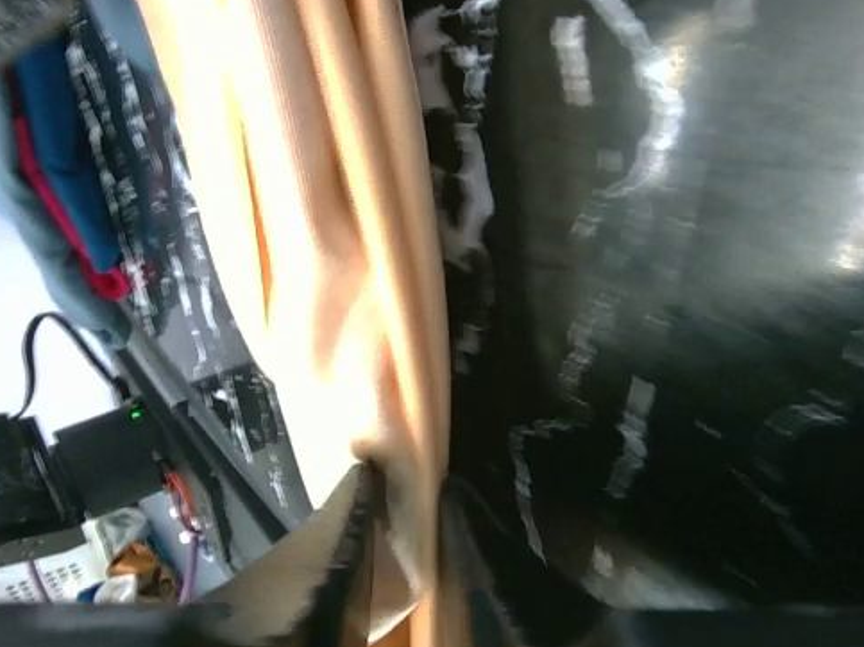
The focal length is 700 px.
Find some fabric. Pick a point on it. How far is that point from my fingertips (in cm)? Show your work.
Where the fingertips would meet: pixel (404, 486), depth ≈ 14.9 cm
Fabric: pixel (61, 147), depth ≈ 36.0 cm
Forward = object depth - fingertip depth = 36.0 - 14.9 = 21.1 cm
Right of the fingertips ≈ -18.0 cm
Down from the fingertips ≈ -14.8 cm
Total distance = sqrt(forward^2 + right^2 + down^2) = sqrt(21.1^2 + (-18.0)^2 + (-14.8)^2) = 31.4 cm
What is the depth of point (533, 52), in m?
0.101
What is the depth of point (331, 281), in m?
0.128
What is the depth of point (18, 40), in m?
0.147
